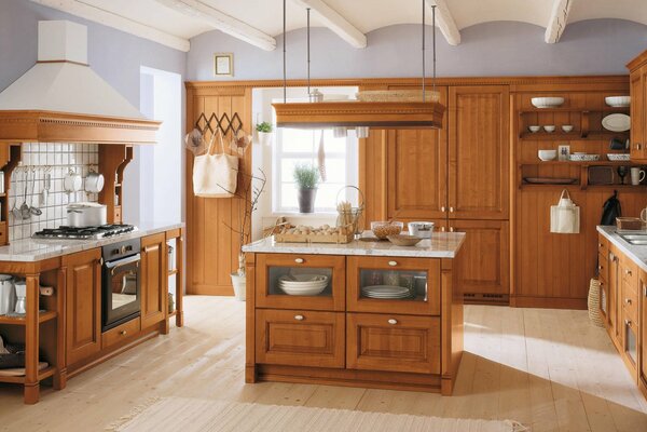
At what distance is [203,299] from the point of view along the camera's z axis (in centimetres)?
793

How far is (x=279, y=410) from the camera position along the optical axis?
14.7 ft

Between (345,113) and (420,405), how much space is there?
5.76 feet

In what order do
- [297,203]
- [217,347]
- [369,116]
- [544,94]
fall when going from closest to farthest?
[369,116] → [217,347] → [544,94] → [297,203]

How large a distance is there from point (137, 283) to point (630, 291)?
3.31m

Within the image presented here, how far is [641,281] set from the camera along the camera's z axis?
470 centimetres

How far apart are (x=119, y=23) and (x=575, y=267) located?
14.9ft

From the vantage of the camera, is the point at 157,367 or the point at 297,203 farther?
the point at 297,203

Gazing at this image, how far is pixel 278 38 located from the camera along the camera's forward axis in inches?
312

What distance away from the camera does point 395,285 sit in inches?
189

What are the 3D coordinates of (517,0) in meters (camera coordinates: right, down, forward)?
(1.60, -1.78, 6.70)

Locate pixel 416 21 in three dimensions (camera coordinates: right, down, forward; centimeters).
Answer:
(86, -180, 750)

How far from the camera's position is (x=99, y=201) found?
6.32 meters

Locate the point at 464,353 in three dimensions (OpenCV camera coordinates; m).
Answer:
(1.00, 0.98, 5.75)

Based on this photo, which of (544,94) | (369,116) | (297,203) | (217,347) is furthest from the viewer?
(297,203)

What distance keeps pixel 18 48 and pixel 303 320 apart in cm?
263

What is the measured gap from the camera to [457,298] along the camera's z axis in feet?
16.9

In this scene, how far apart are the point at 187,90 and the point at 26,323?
3975 mm

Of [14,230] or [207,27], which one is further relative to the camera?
[207,27]

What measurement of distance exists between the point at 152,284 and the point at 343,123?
2070 millimetres

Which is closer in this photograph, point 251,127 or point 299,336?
point 299,336

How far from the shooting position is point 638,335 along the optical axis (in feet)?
15.7

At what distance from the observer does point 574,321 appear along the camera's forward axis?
6.88 m
